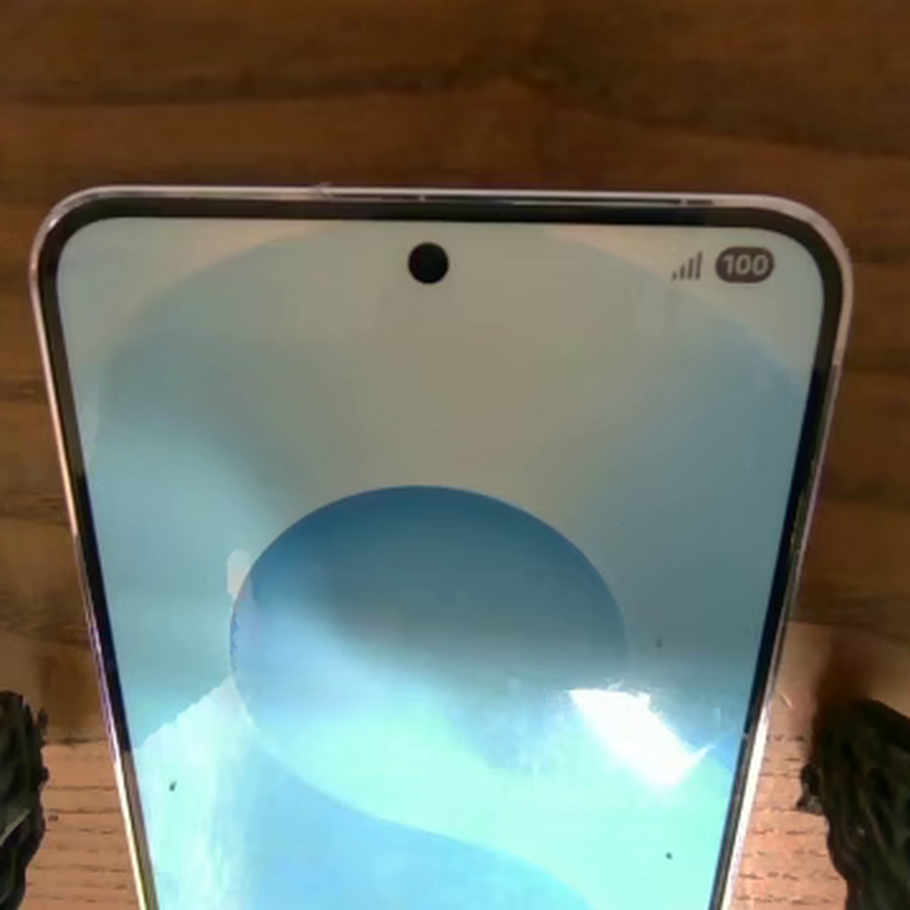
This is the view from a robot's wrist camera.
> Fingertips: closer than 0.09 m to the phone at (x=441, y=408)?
yep
